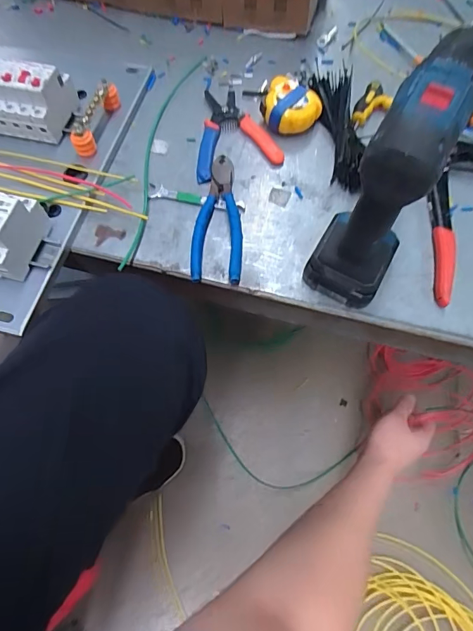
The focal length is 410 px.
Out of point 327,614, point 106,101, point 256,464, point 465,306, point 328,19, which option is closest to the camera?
point 327,614

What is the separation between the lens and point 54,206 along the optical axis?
0.450m

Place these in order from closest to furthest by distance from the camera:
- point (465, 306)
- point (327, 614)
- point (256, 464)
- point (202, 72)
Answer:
1. point (327, 614)
2. point (465, 306)
3. point (202, 72)
4. point (256, 464)

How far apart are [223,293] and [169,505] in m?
0.508

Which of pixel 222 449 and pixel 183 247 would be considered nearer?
pixel 183 247

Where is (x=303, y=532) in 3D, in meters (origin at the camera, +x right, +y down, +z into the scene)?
(0.067, 0.217, 0.434)

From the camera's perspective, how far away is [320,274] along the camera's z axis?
0.400 meters

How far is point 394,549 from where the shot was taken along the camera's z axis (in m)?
0.747

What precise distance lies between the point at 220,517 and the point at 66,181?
0.624 m

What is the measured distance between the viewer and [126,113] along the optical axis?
519 mm

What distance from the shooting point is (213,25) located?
599mm

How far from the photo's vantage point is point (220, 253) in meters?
0.449

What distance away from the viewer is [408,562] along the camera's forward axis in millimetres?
740

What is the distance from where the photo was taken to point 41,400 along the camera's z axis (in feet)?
1.228

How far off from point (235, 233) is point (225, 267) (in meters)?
0.039

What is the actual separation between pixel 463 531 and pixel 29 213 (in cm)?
85.7

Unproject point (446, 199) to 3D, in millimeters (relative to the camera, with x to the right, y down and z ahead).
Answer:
(246, -140, 476)

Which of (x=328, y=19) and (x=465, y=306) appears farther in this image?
(x=328, y=19)

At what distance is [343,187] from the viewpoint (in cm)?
48.2

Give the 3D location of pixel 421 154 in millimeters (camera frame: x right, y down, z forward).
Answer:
(106, -94, 231)

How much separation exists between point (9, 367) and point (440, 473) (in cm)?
74.0

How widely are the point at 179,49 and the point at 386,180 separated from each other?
0.487 meters

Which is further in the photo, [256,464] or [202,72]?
[256,464]
